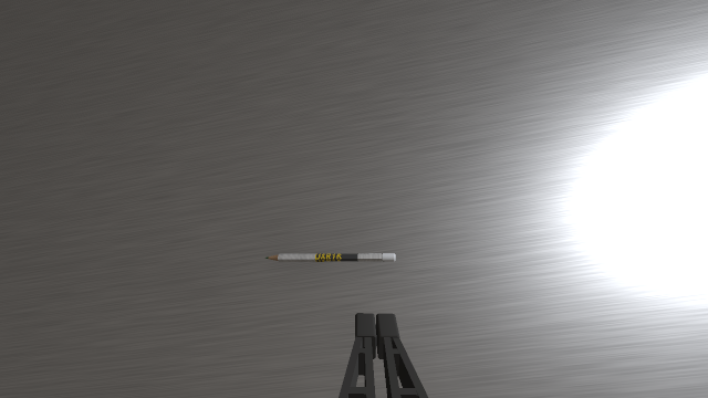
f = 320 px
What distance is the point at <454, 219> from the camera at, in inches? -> 13 in
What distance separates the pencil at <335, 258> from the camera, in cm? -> 32 cm
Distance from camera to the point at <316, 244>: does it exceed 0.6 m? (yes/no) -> no
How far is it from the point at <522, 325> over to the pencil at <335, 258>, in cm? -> 17 cm
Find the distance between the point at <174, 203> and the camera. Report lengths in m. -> 0.38 m
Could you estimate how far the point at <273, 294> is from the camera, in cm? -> 32 cm
